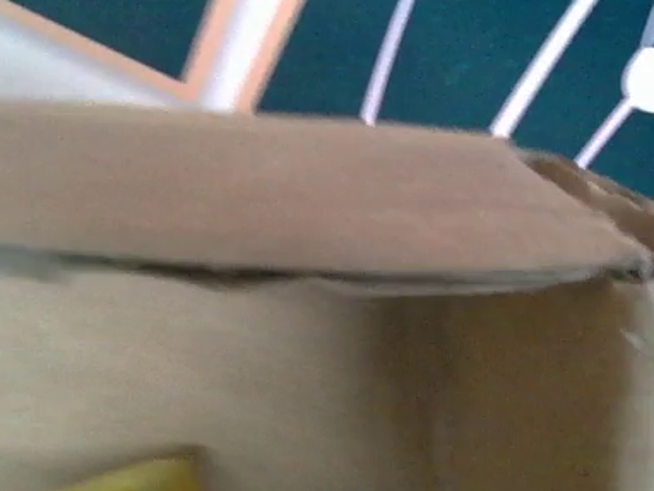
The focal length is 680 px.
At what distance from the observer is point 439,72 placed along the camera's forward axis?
37.9 centimetres

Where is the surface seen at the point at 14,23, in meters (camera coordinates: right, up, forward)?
(-0.178, 0.127, 0.393)

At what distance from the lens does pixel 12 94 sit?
1.387 ft

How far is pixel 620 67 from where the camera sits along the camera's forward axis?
363mm

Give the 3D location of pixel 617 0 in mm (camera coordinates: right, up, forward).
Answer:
(150, 127, 340)

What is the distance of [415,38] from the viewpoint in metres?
0.37

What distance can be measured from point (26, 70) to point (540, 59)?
30.1cm

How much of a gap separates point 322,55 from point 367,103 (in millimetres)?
38

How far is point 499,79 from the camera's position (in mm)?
377

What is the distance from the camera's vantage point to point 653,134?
386mm

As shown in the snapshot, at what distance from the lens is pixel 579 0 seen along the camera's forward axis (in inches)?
13.50

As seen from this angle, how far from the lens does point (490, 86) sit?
0.38m

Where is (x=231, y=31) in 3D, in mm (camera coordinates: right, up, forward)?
(-53, 119, 379)

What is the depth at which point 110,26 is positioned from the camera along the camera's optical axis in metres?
0.39
